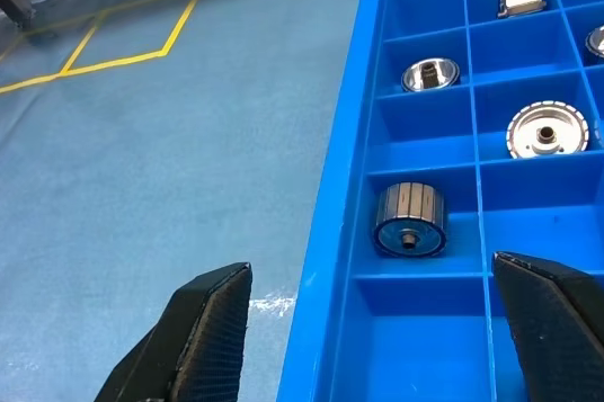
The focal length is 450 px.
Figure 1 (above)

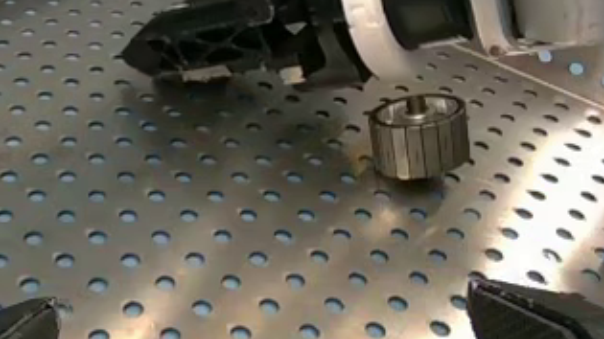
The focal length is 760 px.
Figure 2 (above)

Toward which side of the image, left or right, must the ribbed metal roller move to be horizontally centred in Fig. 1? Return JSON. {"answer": "left"}
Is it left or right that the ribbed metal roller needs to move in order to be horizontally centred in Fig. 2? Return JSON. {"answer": "left"}
